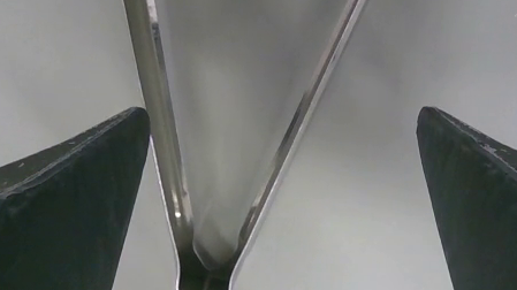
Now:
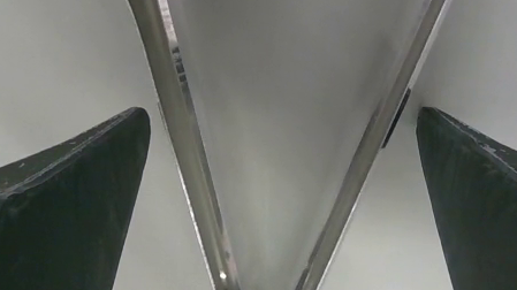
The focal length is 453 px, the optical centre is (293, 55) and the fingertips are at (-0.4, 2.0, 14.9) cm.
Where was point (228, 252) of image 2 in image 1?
[184, 190]
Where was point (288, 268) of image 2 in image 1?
[238, 203]
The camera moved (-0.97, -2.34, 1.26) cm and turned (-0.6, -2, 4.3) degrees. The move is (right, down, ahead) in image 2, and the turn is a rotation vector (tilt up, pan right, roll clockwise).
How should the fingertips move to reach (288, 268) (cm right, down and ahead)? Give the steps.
Match in image 1: (238, 203)
Lens distortion: small
With the camera's turn undone = (238, 203) rotated by (0.6, 2, -4.3) degrees = (265, 200)
Shift in y = 200 - 268 = -68 px
Pixels from centre = 200 - 55 = 145 px
Depth = (focal length · move down - pixels from centre · move ahead) / shift = (453 · (-2.34) - 145 · 1.26) / (-68) = (-1060.02 - 182.7) / (-68) = -1242.72 / (-68) = 18.3 cm
Right of the camera = (x - centre x) · depth / focal length = (288 - 293) · 18.3 / 453 = -0.2 cm
Down from the camera = (y - centre y) · depth / focal length = (268 - 55) · 18.3 / 453 = 8.6 cm
Offset = (right, down, depth) - fingertips = (-0.2, 8.6, 18.3) - (-0.4, 2.0, 14.9) = (0.2, 6.6, 3.4) cm
Is that point where the fingertips would close? no
